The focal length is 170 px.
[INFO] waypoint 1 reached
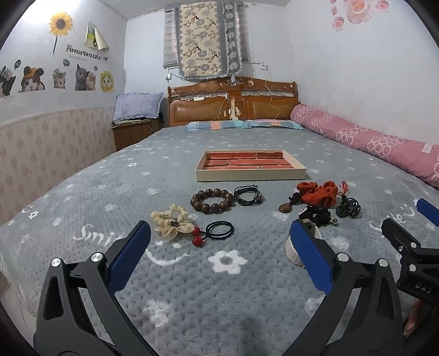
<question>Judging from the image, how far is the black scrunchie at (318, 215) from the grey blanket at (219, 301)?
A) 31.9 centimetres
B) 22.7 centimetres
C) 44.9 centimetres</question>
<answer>B</answer>
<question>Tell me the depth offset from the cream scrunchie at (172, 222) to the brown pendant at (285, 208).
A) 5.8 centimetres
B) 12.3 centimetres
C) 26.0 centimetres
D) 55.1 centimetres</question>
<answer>A</answer>
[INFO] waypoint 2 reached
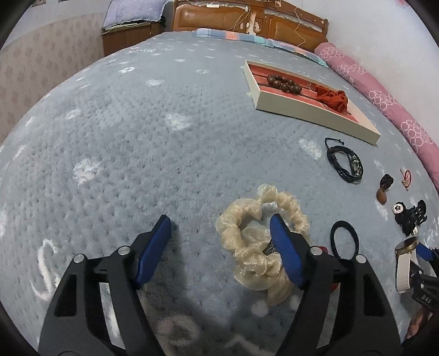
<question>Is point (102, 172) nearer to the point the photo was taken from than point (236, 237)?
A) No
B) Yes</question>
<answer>A</answer>
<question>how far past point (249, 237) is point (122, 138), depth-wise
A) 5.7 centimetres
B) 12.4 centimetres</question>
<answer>A</answer>
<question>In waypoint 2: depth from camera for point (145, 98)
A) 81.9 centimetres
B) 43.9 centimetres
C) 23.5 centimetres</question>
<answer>C</answer>
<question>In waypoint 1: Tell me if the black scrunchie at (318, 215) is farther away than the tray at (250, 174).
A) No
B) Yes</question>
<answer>A</answer>
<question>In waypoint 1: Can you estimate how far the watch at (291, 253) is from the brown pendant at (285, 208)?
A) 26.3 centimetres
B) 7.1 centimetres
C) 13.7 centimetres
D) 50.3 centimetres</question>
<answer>C</answer>
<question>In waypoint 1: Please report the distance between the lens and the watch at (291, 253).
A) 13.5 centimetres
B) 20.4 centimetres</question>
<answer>B</answer>
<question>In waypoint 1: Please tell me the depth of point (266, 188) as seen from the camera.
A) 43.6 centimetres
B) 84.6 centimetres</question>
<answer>A</answer>
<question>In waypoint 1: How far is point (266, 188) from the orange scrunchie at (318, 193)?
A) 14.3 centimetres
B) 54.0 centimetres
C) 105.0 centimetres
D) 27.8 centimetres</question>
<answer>A</answer>
